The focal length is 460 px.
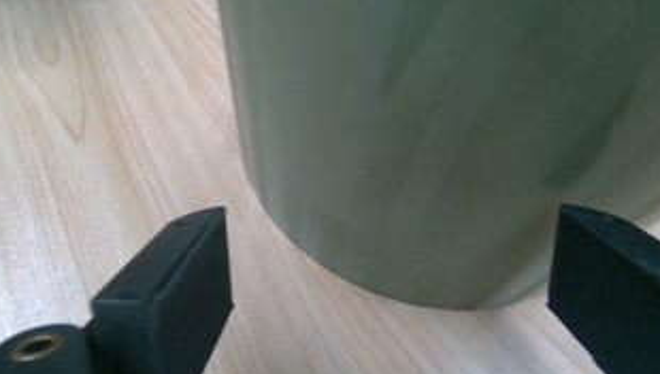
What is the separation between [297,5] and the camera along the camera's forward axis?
0.095 meters

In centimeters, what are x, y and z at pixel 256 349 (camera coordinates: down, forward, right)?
(5.0, 14.2, -2.2)

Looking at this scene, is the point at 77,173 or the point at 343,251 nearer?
the point at 343,251

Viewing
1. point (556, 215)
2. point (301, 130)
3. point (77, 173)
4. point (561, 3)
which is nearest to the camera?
point (561, 3)

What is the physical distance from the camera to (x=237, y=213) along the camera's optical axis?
0.171 meters

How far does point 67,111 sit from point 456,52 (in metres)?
0.167

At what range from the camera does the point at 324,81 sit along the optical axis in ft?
0.342

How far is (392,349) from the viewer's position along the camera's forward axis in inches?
5.80

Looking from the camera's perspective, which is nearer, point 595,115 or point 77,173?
point 595,115

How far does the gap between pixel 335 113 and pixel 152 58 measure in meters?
0.141

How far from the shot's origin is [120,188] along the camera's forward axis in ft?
0.557

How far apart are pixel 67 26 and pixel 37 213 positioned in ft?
0.354

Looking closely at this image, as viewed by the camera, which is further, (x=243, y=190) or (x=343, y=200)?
(x=243, y=190)

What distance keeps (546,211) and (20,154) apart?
179 millimetres

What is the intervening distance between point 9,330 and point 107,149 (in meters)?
0.072

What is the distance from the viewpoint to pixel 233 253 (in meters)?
0.161

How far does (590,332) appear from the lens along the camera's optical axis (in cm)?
8.1

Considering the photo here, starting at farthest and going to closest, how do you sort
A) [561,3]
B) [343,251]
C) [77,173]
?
[77,173] > [343,251] > [561,3]

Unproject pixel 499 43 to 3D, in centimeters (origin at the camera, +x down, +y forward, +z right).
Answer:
(-2.4, 7.8, 2.9)

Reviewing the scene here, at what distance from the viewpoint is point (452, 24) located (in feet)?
0.259

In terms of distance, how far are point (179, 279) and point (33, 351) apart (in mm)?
21

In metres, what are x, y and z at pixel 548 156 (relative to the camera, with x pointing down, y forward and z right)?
(-0.006, 0.094, 0.045)

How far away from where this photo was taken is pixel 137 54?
21.6cm
